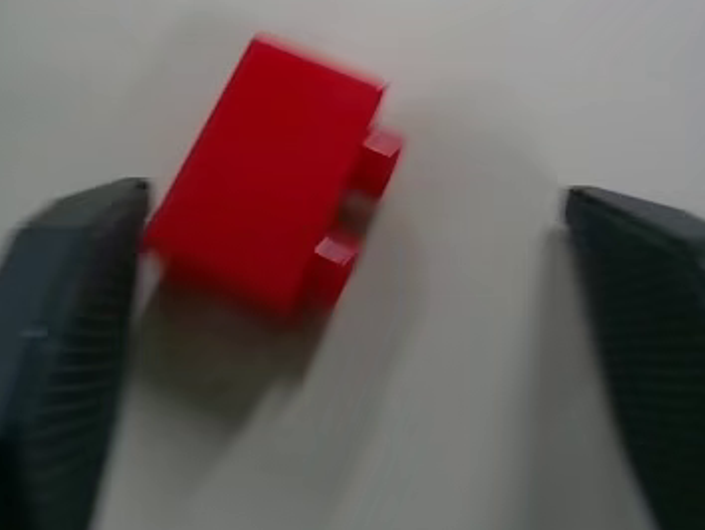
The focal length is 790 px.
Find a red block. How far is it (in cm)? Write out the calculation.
Position in the image: (243, 228)
Edge pixels: (231, 295), (326, 64)
Span in pixels = √((326 - 231)² + (295 - 64)²) = 250 px
Real span ≈ 3.2 cm
Depth = focal length · real span / span in pixels = 790 · 3.2 / 250 = 10.1 cm
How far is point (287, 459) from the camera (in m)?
0.097
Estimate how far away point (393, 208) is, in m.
0.108
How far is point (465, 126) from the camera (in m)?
0.111
